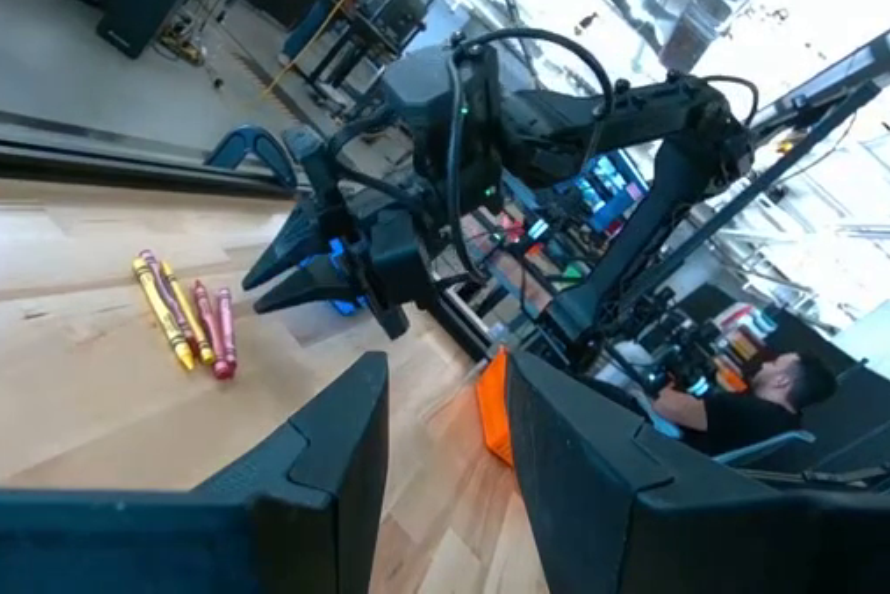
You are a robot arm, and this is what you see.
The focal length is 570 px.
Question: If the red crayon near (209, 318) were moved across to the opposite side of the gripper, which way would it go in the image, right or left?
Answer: right

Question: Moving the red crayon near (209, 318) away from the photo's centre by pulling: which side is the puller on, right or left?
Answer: left

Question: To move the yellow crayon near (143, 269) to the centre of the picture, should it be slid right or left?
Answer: right

